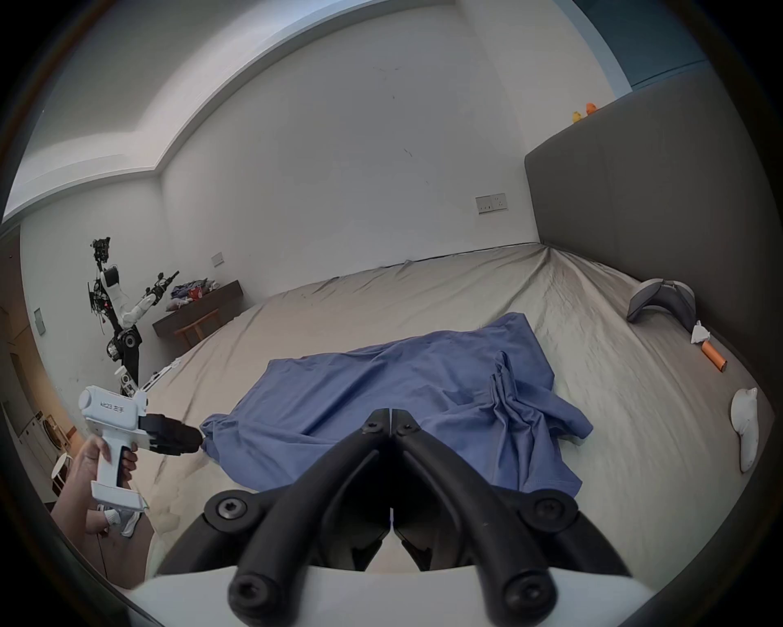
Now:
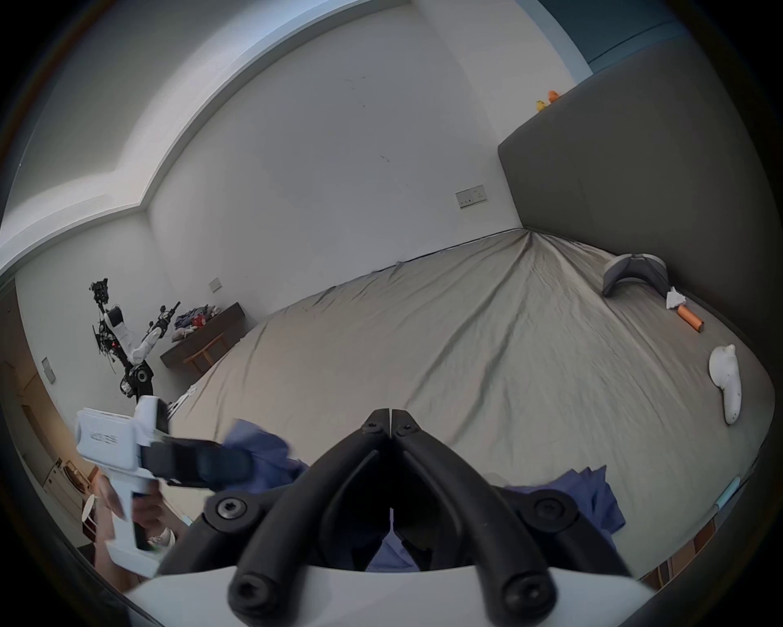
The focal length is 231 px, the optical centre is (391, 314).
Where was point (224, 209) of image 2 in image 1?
[237, 184]
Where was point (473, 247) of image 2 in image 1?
[488, 256]
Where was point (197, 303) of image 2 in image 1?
[197, 276]
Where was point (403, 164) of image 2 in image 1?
[426, 161]
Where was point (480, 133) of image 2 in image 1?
[508, 141]
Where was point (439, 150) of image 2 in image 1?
[465, 152]
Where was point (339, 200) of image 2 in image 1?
[355, 189]
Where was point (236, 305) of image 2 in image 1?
[236, 283]
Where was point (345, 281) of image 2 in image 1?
[350, 273]
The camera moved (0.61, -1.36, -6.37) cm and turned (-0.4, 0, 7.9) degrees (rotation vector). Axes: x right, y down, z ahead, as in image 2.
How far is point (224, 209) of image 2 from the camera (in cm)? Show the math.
Match in image 1: (237, 184)
Lens distortion: too large to triangulate
Estimated depth: about 139.7 cm
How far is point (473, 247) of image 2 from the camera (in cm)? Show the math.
Match in image 1: (488, 256)
Lens distortion: small
Without the rotation = (488, 256) rotated by (0.4, 0, -7.9) degrees = (479, 241)
Shift in x = 479 - 473 = 6 px, too small to triangulate
Estimated depth: about 110.1 cm
